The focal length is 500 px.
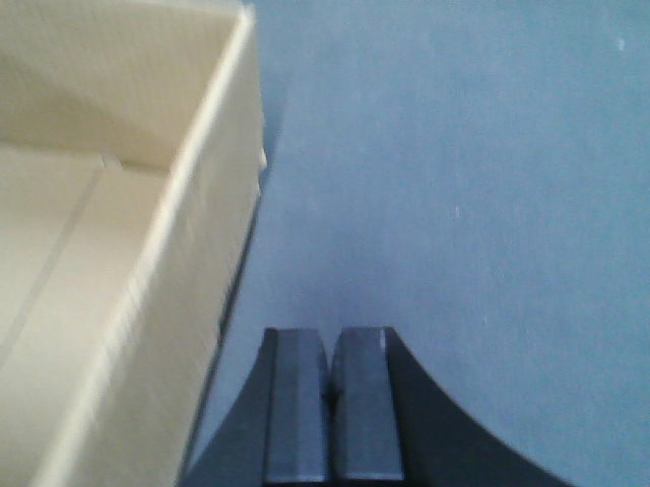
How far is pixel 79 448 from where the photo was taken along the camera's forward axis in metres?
0.14

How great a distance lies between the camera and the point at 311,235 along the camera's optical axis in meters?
0.47

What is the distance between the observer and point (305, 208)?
19.36 inches

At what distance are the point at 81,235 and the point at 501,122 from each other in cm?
45.1

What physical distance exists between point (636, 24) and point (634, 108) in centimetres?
17.5

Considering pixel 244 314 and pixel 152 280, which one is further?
pixel 244 314

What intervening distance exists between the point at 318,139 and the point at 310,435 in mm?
483

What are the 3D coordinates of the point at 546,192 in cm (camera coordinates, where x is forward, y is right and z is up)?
(51.7, 22.9, 3.5)

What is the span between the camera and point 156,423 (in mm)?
213

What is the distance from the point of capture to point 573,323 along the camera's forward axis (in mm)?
433

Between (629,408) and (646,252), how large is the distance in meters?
0.16

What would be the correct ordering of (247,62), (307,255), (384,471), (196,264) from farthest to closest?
1. (307,255)
2. (247,62)
3. (196,264)
4. (384,471)

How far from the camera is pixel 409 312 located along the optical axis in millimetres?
433

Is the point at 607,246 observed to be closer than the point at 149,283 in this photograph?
No

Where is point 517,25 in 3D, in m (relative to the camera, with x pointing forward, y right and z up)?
(0.677, 0.260, 0.269)

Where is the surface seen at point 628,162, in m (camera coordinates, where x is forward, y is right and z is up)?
(0.545, 0.329, 0.069)

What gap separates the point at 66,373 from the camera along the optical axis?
362mm

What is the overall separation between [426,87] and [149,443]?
1.671 ft

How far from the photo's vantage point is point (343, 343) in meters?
0.10

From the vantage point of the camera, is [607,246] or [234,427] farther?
[607,246]

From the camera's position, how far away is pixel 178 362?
0.767ft

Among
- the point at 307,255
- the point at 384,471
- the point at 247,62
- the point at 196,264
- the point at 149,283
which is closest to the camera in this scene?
the point at 384,471

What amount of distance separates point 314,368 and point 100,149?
43.0 centimetres
